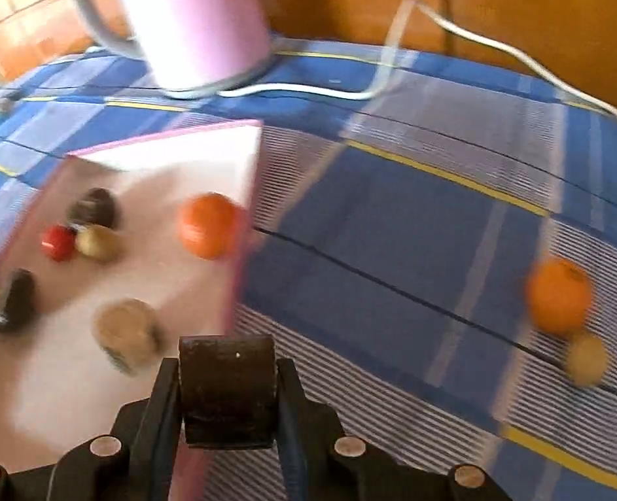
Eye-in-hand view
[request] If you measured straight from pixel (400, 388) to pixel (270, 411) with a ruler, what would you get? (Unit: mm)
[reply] 101 millimetres
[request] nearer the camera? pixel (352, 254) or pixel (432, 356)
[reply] Pixel (432, 356)
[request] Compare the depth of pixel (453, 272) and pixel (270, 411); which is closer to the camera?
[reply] Pixel (270, 411)
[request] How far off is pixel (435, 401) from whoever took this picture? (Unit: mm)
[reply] 178 millimetres
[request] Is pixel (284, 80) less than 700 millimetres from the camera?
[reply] Yes
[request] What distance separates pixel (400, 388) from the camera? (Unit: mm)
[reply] 184 millimetres
